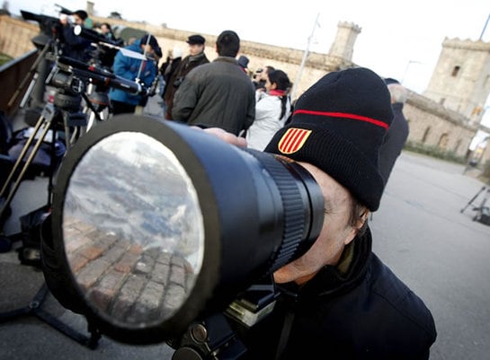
Which of these is closer to the viewer: the man wearing flat cap located at column 184, row 69 or the black bag located at column 31, row 236? Tell me briefly.

That's the black bag.

